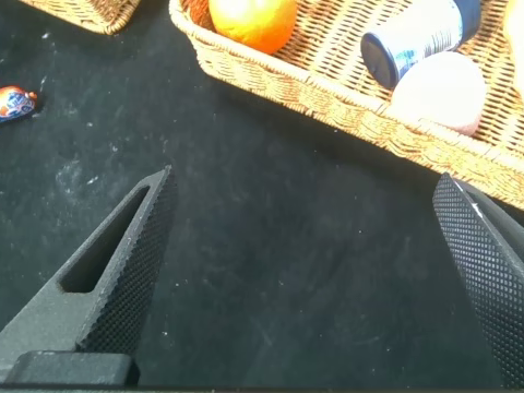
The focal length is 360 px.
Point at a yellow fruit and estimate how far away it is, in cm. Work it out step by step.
Position in the image: (255, 22)
Endpoints: (215, 26), (293, 26)
Span in the image = 293 - 215 = 78 px
Physical span ≈ 6.3 cm
Distance = focal length × physical span / span in the image = 360 × 6.3 / 78 = 29.1 cm
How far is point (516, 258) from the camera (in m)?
0.087
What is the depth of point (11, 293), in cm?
31.9
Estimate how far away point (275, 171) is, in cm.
31.1
